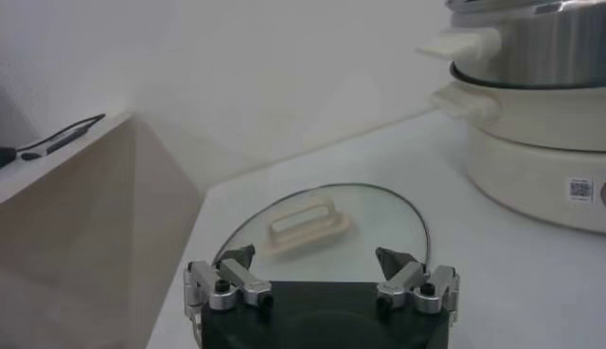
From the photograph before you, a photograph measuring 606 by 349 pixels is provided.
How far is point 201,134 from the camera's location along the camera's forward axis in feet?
2.083

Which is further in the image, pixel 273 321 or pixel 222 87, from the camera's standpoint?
pixel 222 87

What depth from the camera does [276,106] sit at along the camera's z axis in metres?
0.617

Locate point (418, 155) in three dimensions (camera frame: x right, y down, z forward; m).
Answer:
(0.187, -0.034, 0.508)

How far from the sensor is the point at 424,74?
602 millimetres

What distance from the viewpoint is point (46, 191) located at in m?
0.666

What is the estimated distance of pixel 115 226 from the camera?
28.26 inches

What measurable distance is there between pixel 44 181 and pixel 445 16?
86.6cm

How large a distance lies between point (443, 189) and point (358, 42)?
31.8 cm

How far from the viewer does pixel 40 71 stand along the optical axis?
569mm

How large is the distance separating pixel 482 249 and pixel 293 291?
0.248 meters

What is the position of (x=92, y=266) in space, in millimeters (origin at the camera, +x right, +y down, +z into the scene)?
(-525, 224, 762)

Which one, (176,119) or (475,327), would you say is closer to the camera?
(475,327)

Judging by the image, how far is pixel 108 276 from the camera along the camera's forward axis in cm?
77.9

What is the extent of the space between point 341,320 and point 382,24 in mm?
556

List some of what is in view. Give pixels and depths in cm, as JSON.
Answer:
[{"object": "cover", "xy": [327, 223], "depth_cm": 37.5}]

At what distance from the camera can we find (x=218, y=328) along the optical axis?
0.127 m

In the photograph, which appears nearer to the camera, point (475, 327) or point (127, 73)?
point (475, 327)
